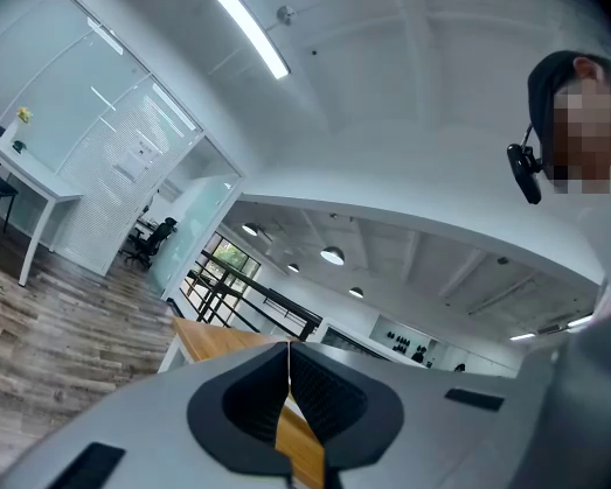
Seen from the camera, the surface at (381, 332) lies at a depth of nineteen feet.
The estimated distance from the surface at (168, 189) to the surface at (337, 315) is twenty-two feet.
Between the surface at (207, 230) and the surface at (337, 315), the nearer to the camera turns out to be the surface at (207, 230).
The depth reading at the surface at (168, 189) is twelve feet.
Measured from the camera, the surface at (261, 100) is eight feet away.
